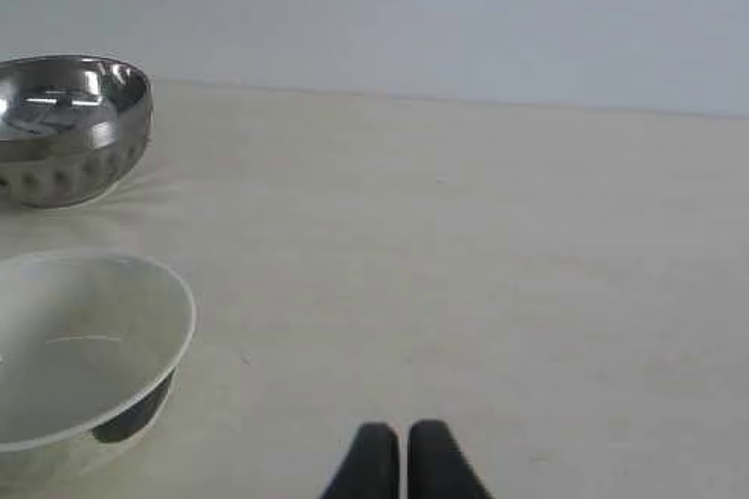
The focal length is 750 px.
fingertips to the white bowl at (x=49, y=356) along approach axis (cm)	24
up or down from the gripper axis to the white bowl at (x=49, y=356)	down
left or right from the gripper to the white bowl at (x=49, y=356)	left
